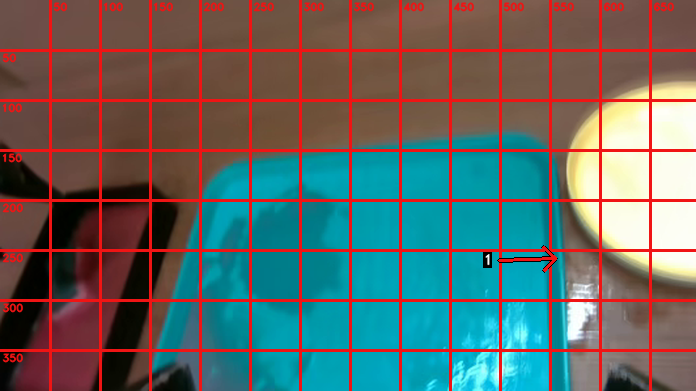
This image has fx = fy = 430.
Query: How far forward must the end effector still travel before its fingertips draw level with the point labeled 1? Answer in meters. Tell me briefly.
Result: Something like 0.257 m.
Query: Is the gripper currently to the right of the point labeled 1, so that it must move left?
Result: nope
